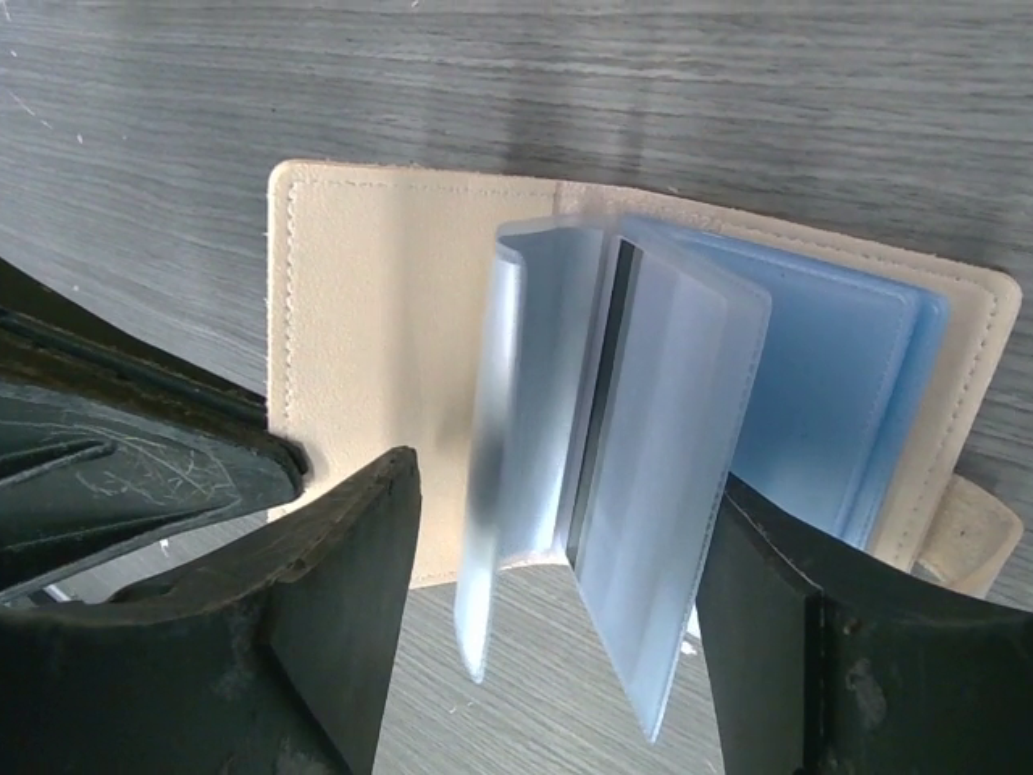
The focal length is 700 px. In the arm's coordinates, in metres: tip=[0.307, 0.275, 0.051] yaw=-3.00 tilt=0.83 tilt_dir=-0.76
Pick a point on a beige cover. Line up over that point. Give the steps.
Beige cover: pixel (381, 230)
Where the gripper would land: (549, 468)
Error right in the image ≈ -0.023 m
Error up in the image ≈ 0.050 m
Image right, in the arm's axes = (cos(yaw), sin(yaw)) = (cos(-3.00), sin(-3.00)) = (-0.990, -0.141)
Image up, in the arm's axes = (-sin(yaw), cos(yaw)) = (0.141, -0.990)
Move = error right · image right + error up · image up = -0.023 · (-0.990, -0.141) + 0.050 · (0.141, -0.990) = (0.030, -0.046) m
New position = tip + move = (0.307, 0.275) + (0.030, -0.046) = (0.337, 0.229) m
Length of the move = √(0.030² + (-0.046)²) = 0.055 m
Already lined up (within 0.02 m)? 0.055 ≥ 0.02, so no
